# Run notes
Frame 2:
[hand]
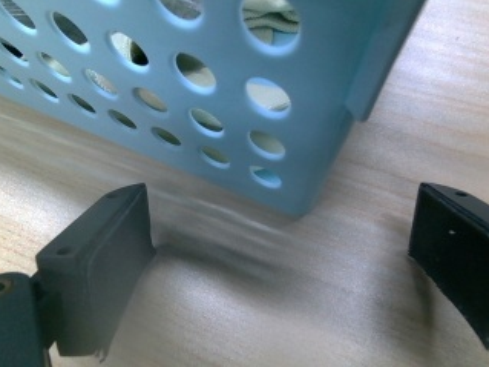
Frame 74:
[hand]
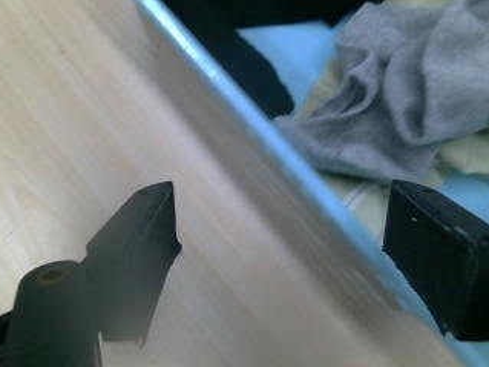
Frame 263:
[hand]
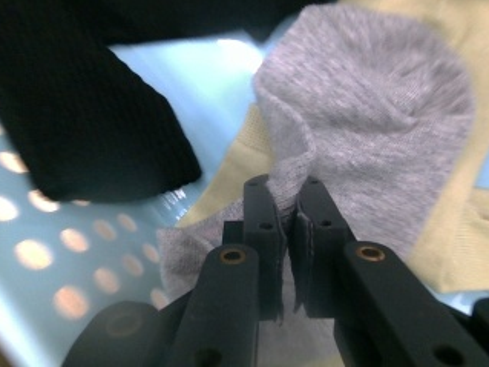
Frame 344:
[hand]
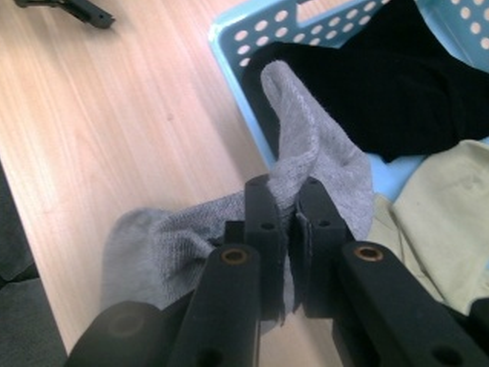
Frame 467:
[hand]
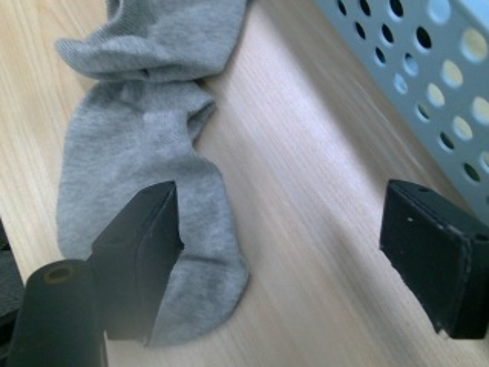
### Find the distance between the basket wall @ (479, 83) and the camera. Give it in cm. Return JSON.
{"result_cm": 9.2}

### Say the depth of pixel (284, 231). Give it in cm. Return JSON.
{"result_cm": 15.6}

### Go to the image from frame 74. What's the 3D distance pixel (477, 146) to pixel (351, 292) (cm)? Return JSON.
{"result_cm": 10.8}

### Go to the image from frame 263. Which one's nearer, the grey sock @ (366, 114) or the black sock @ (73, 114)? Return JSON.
{"result": "grey sock"}

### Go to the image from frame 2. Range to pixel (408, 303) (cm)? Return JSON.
{"result_cm": 9.6}

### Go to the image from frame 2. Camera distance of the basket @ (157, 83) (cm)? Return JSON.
{"result_cm": 7.3}

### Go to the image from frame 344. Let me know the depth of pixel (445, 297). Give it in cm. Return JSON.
{"result_cm": 23.1}

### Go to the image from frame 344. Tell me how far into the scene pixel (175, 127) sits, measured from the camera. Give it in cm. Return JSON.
{"result_cm": 28.5}

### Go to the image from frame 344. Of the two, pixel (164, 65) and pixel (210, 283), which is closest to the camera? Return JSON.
{"result": "pixel (210, 283)"}

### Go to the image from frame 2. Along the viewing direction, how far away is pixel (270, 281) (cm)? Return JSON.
{"result_cm": 9.9}

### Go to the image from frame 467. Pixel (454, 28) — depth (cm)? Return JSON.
{"result_cm": 8.9}

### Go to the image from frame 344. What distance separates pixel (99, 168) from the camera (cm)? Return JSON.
{"result_cm": 28.3}

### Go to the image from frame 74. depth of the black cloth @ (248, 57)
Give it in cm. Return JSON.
{"result_cm": 20.7}

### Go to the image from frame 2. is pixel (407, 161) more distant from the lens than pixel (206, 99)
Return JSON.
{"result": true}

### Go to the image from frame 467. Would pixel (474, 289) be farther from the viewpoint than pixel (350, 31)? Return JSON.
{"result": false}

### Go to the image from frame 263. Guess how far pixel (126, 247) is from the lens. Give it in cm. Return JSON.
{"result_cm": 11.3}

